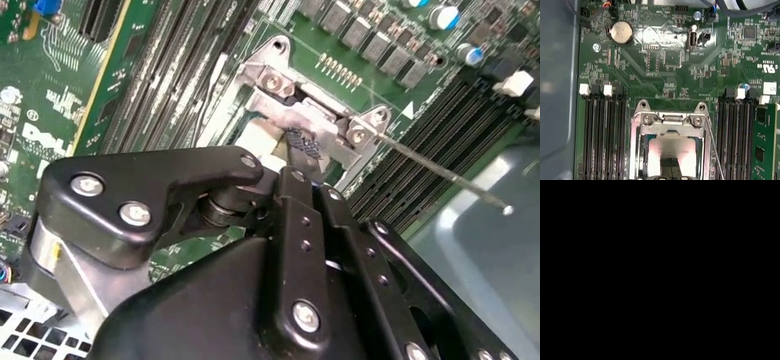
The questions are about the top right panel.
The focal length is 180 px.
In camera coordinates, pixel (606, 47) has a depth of 16.6 cm.
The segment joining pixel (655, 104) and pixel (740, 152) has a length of 9.2 cm.
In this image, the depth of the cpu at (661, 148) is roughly 15.7 cm.
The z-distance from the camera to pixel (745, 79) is 16.9 cm.
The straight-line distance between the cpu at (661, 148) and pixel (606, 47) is 10.7 cm.
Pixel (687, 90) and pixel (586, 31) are 11.1 cm apart.
